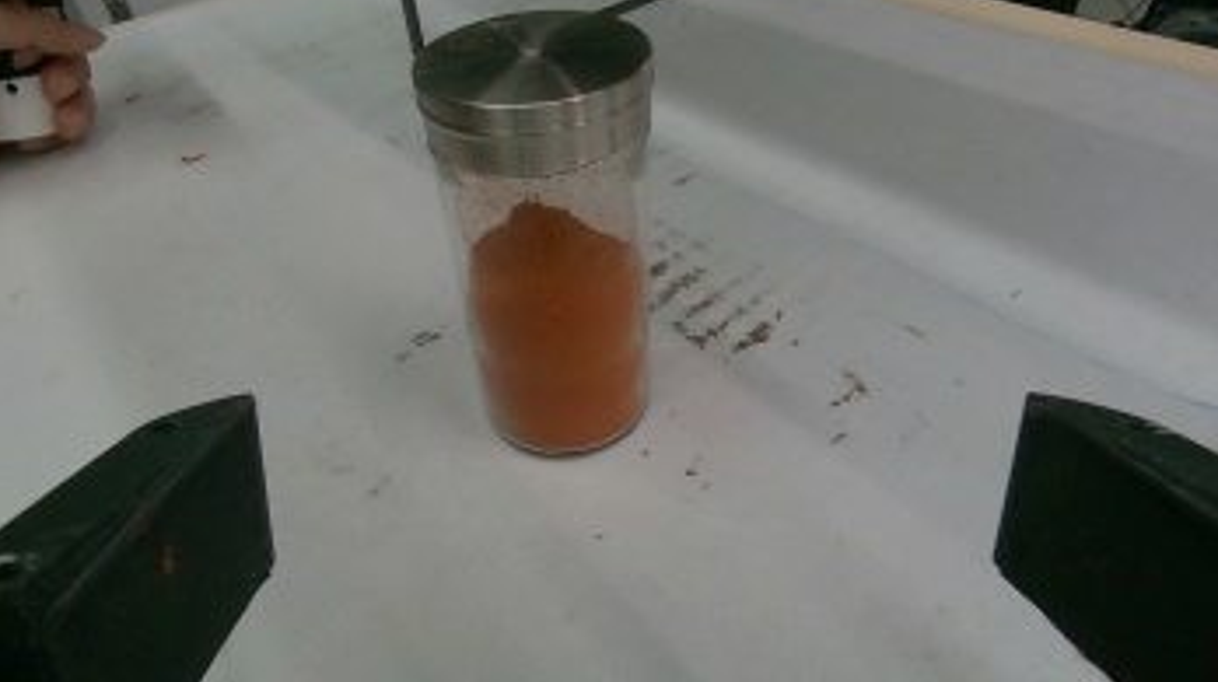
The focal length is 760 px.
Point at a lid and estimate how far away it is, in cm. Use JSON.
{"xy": [537, 78], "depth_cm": 14.4}
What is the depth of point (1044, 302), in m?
0.235
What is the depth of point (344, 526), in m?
0.197
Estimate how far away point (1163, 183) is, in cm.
27.5
